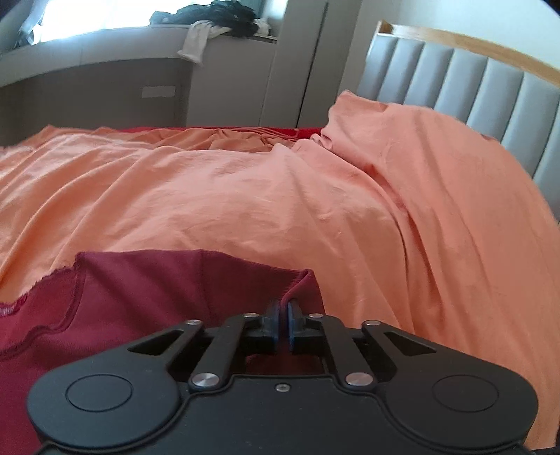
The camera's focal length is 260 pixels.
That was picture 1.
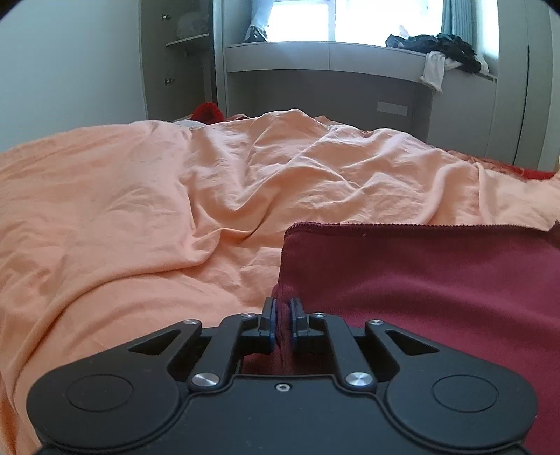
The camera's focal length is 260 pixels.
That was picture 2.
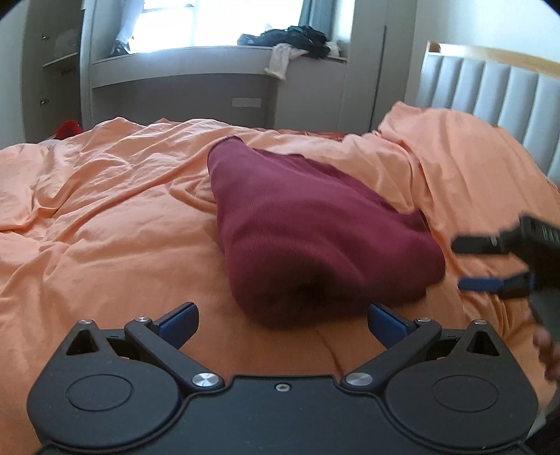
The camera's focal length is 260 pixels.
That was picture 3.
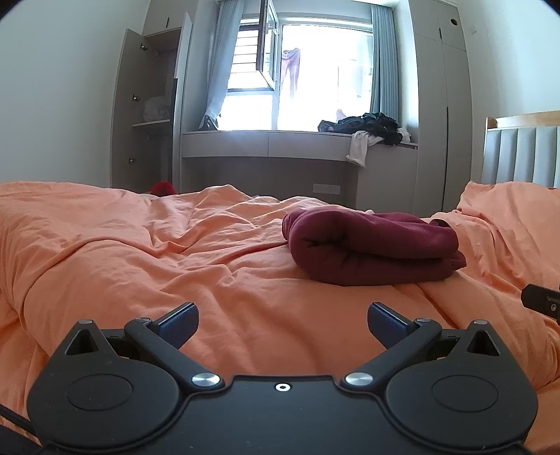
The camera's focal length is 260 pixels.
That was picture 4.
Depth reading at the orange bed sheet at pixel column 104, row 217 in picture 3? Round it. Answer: 26 cm
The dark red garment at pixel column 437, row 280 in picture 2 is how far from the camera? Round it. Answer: 16 cm
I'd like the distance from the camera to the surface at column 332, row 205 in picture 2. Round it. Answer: 33 cm
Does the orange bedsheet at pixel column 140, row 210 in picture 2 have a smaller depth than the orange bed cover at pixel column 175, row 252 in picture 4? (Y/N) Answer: Y
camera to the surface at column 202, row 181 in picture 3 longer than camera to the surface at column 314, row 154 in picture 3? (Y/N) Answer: N
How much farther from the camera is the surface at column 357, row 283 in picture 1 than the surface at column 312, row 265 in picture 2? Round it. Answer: 3 cm
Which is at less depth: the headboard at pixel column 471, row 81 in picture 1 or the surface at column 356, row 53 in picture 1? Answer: The headboard at pixel column 471, row 81 in picture 1
